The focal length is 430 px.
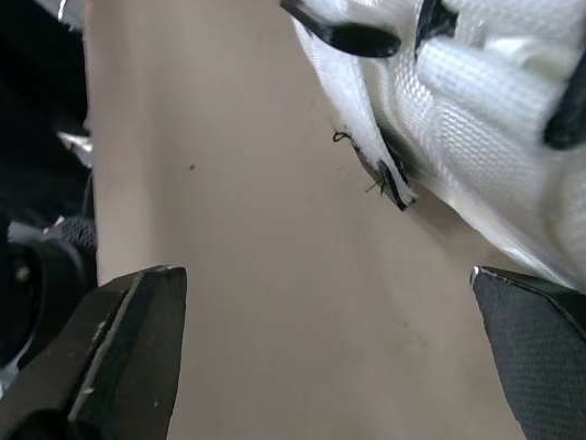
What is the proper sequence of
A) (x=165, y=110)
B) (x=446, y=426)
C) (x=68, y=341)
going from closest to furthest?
1. (x=68, y=341)
2. (x=446, y=426)
3. (x=165, y=110)

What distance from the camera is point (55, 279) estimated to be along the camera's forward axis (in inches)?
9.23

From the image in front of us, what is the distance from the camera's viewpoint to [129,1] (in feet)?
0.683

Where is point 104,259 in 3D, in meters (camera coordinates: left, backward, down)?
(0.077, -0.175, 0.016)

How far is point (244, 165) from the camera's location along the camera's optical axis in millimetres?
152

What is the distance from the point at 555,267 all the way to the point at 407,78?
0.047 m

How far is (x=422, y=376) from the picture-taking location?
10.2 centimetres

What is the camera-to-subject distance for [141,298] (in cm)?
7.2

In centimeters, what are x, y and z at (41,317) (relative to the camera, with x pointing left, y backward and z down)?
(13.4, -22.4, 5.2)

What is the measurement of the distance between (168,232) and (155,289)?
0.085 m

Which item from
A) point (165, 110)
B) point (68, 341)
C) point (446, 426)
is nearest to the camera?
point (68, 341)

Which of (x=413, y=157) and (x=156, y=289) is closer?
(x=156, y=289)

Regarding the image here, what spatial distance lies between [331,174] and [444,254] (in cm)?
4.3

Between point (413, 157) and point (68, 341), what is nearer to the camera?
point (68, 341)

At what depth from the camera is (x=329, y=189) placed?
13.5cm

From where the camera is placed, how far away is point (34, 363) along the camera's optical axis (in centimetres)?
6.0

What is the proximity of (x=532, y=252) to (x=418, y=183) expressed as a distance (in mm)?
37

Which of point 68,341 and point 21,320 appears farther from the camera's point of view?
point 21,320

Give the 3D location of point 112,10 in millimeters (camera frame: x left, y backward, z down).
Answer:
(88, -212, -102)

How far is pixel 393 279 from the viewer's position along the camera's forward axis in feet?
0.387

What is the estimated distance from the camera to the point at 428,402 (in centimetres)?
9.8

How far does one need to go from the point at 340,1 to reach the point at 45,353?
0.279 feet
